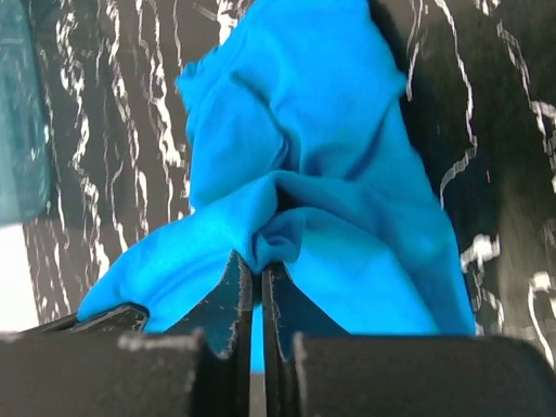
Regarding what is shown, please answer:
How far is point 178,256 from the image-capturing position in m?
0.17

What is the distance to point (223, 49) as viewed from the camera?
0.28m

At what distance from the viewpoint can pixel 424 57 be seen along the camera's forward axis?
8.97 inches

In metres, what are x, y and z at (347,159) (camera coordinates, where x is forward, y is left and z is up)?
(0.222, -0.036, 0.025)

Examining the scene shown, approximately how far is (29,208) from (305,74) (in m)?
0.47

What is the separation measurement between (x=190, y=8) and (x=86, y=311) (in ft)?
0.82

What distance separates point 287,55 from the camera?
0.24m

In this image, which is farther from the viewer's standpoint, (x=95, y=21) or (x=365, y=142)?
(x=95, y=21)

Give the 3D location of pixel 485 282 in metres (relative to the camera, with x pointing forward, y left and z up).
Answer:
(0.223, -0.107, -0.038)

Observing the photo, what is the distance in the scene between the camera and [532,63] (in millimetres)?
197

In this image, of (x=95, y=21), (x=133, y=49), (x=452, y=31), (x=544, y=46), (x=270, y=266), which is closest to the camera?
(x=270, y=266)

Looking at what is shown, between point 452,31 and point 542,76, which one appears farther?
point 452,31

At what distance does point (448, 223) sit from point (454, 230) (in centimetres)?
1.3

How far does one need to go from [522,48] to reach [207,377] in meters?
0.22

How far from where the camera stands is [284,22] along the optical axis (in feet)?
0.81

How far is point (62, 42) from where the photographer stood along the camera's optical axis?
1.585 feet

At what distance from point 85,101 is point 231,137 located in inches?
11.49

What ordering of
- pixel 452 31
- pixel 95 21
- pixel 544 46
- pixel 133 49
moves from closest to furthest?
pixel 544 46 < pixel 452 31 < pixel 133 49 < pixel 95 21

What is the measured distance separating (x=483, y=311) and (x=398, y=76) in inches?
5.17

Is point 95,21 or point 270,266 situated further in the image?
point 95,21

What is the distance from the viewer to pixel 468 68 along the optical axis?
8.45 inches

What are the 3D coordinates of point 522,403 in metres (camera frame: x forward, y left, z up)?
(0.031, -0.018, -0.014)

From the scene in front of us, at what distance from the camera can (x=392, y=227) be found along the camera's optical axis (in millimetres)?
209
